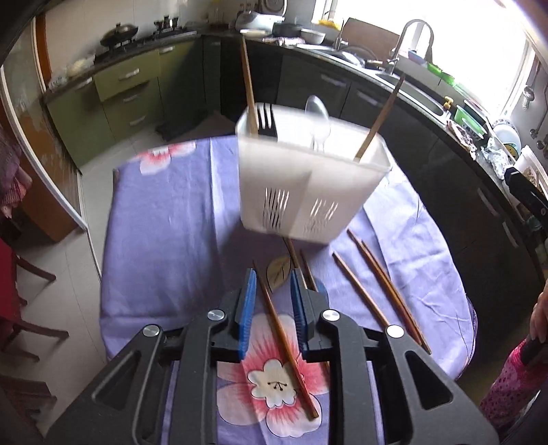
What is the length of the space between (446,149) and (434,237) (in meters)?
0.456

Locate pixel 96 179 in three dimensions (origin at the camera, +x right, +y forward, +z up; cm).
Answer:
(-134.7, 116.9, 34.1)

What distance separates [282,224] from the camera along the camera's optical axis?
26.7 centimetres

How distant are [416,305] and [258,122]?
33.9 centimetres

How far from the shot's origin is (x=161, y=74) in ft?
3.639

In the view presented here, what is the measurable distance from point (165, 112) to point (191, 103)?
0.247 meters

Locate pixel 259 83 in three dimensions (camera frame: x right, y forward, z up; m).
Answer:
(-0.075, 1.048, 0.833)

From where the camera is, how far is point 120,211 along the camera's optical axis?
28.5 cm

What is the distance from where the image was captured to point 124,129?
4.101 feet

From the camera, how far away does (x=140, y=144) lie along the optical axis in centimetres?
140.2

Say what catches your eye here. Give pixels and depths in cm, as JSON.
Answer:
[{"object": "purple flowered tablecloth", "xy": [164, 222], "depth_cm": 28.6}, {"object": "pale spoon", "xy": [318, 119], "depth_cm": 19.1}, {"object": "white slotted caddy", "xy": [308, 185], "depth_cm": 19.7}, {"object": "black fork", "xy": [266, 119], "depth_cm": 19.8}, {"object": "loose chopstick", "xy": [284, 339], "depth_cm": 22.1}]

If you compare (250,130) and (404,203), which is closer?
(250,130)

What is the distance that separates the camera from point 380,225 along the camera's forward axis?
1.074 ft

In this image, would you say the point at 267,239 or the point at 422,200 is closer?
the point at 267,239

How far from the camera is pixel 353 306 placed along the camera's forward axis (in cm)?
25.2

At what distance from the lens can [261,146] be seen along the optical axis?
166 mm

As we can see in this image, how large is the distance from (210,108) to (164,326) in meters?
1.876

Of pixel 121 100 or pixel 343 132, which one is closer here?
pixel 343 132
